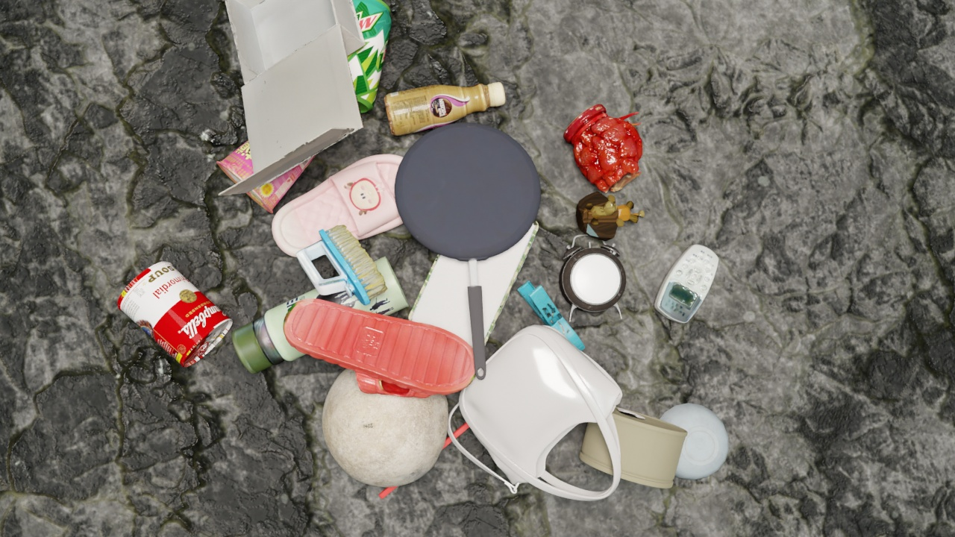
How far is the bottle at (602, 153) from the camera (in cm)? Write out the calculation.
Opposite edges: (601, 104), (602, 191)
Physical span across the view ≈ 12.2 cm
Apparent span = √((602 - 601)² + (191 - 104)²) = 87 px
Focal length ≈ 680 px
Depth = focal length × physical span / apparent span = 680 × 12.2 / 87 = 95.4 cm
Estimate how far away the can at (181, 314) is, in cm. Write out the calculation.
Opposite edges: (135, 276), (214, 348)
Physical span across the view ≈ 14.1 cm
Apparent span = √((214 - 135)² + (348 - 276)²) = 107 px
Depth = focal length × physical span / apparent span = 680 × 14.1 / 107 = 89.6 cm
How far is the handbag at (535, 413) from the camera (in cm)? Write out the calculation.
Opposite edges: (544, 325), (544, 491)
Physical span across the view ≈ 21.3 cm
Apparent span = 491 - 325 = 166 px
Depth = focal length × physical span / apparent span = 680 × 21.3 / 166 = 87.3 cm
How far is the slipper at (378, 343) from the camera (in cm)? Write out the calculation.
Opposite edges: (283, 332), (473, 377)
Physical span across the view ≈ 24.7 cm
Apparent span = √((473 - 283)² + (377 - 332)²) = 195 px
Depth = focal length × physical span / apparent span = 680 × 24.7 / 195 = 86.1 cm
